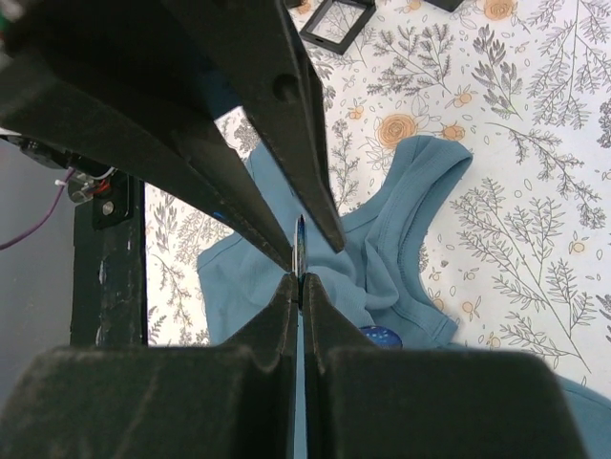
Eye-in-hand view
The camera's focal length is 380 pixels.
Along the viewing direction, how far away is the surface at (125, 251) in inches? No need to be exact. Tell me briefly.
The camera sees the surface at (125, 251) at a depth of 19 in.
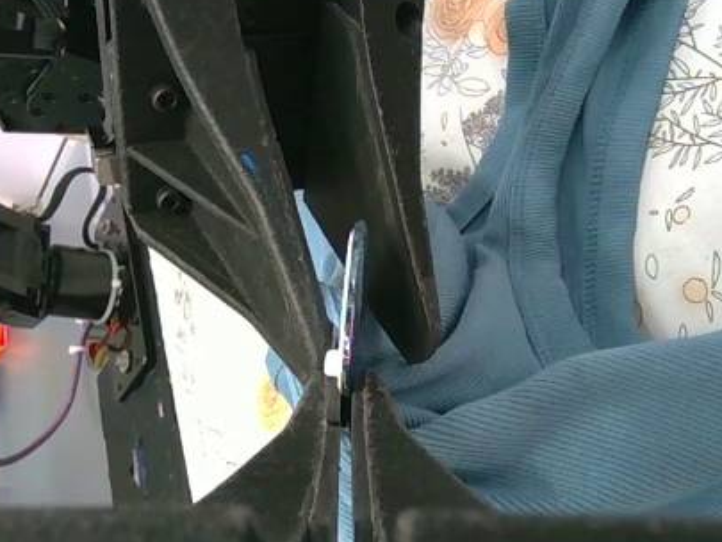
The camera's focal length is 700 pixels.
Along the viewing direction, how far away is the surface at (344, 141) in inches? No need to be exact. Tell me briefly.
The camera sees the surface at (344, 141) at a depth of 7 in.
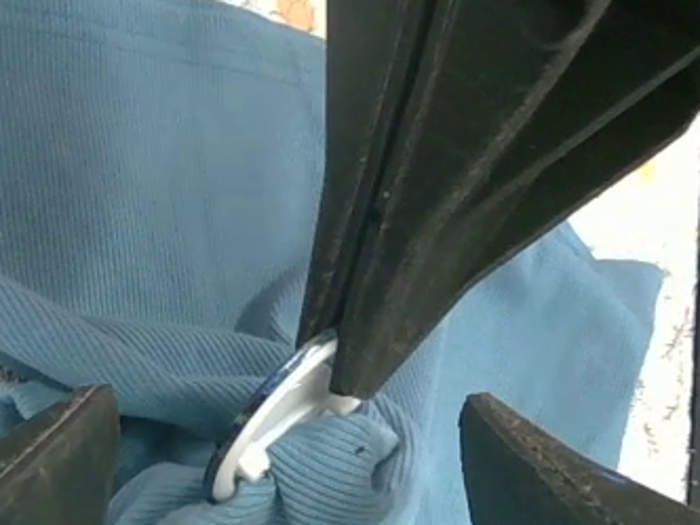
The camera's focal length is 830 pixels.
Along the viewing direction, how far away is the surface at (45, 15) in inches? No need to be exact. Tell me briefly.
The camera sees the surface at (45, 15) at a depth of 9 in.
